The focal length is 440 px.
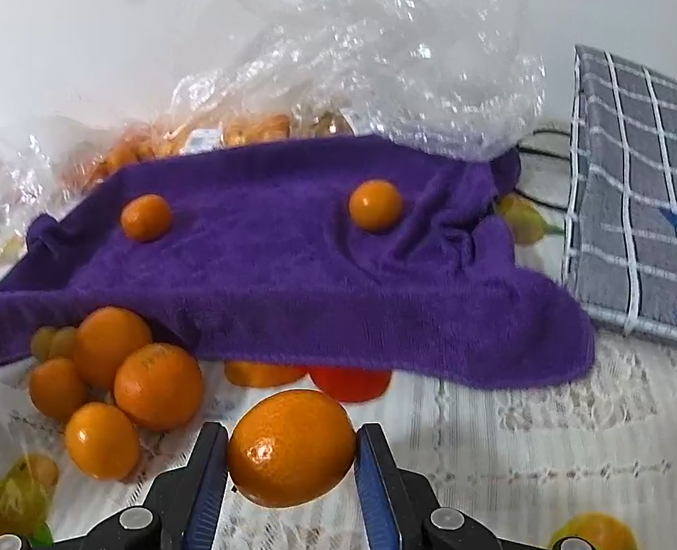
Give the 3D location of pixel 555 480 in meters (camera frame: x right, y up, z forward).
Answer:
(0.084, -0.074, 0.138)

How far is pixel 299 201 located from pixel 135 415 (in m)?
0.210

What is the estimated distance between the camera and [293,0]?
0.426 meters

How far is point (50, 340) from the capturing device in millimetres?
219

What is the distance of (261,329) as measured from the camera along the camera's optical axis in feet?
0.659

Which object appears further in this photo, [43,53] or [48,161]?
[43,53]

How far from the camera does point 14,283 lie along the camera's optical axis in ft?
0.849

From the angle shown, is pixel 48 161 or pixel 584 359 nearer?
pixel 584 359

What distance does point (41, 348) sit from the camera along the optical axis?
218 mm

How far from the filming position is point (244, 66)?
455 mm

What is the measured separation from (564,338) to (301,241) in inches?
6.84

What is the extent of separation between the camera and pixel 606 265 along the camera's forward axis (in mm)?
200

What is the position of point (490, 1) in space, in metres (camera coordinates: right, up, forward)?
(0.115, 0.201, 0.262)

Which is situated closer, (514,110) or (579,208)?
(579,208)

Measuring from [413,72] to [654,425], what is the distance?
1.074 ft

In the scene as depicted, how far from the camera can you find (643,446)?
0.457 ft

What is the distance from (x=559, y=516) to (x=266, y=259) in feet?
0.712

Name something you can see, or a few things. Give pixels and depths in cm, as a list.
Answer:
- tabletop [603,480]: 13.3 cm
